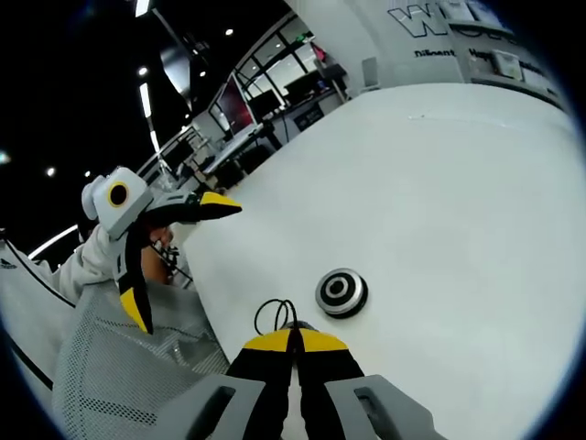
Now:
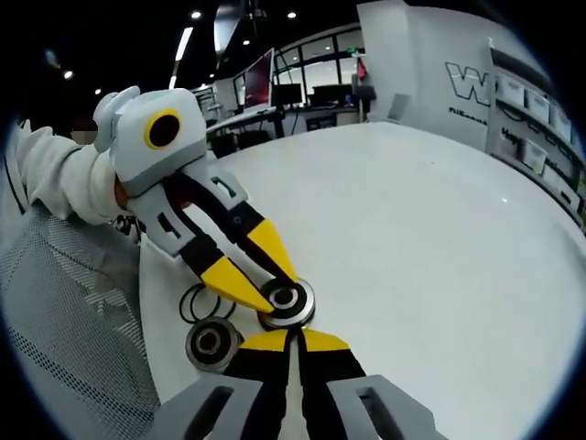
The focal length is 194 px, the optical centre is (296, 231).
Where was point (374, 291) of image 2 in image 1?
[408, 256]
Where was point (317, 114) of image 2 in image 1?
[300, 110]
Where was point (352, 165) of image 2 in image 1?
[352, 149]
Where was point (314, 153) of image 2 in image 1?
[314, 152]
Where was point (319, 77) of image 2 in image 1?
[285, 75]
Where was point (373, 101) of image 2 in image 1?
[344, 76]
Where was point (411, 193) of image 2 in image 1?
[412, 155]
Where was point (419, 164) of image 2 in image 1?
[410, 123]
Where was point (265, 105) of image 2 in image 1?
[252, 125]
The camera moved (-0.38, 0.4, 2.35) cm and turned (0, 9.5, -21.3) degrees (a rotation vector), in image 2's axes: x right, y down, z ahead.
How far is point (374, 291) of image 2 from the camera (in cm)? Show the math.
Same point in image 1: (408, 256)
Lens distortion: too large to triangulate
Depth by eye ≈ 14.0 cm
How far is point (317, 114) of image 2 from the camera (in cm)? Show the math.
Same point in image 1: (300, 110)
Lens distortion: too large to triangulate
Depth by eye ≈ 160.3 cm
